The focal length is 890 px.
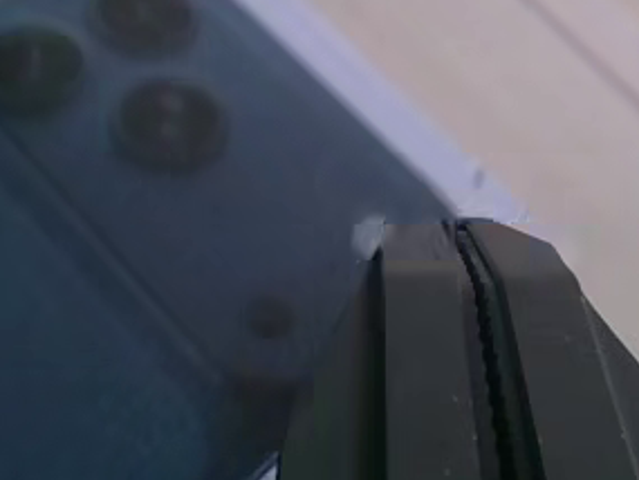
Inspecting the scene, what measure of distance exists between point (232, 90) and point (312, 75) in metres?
0.02

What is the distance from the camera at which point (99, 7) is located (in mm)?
156

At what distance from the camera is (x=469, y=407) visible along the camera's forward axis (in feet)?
0.21

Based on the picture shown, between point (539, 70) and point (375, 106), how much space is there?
2.20 inches

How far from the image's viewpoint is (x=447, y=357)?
0.07m

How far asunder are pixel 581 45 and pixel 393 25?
0.166ft

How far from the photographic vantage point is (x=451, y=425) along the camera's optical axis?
0.204ft

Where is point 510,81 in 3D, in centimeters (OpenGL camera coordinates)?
(4.4, 3.6, -19.9)

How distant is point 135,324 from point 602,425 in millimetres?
73

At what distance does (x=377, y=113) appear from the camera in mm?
168

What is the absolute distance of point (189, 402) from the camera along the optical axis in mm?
115

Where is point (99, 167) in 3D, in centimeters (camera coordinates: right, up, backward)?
(-3.2, 1.1, -13.3)

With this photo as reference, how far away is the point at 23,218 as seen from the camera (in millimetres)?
126

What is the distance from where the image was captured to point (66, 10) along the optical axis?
0.15 meters

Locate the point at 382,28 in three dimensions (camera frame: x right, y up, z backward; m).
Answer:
(0.014, 0.047, -0.195)

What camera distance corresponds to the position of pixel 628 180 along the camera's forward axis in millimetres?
193
